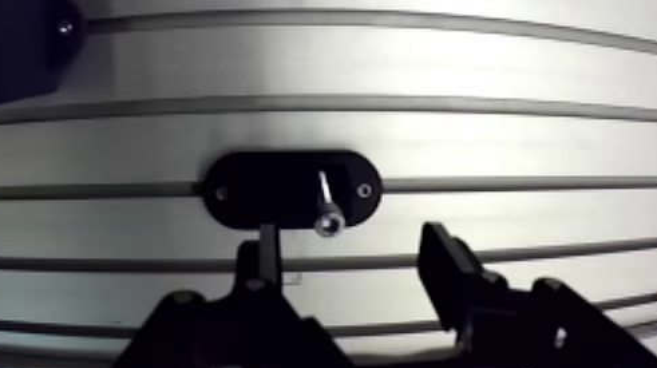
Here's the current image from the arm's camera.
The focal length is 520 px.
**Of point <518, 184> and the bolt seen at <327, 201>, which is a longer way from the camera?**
Point <518, 184>.

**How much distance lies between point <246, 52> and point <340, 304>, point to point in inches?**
Around 6.6 inches.

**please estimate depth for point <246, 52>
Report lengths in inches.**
Around 11.1 inches.

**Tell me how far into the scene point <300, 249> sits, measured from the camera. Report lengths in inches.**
Around 12.4 inches.

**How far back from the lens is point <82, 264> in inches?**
Around 12.0 inches.

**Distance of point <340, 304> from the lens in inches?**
Around 12.9 inches.

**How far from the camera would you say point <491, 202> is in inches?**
Around 12.8 inches.

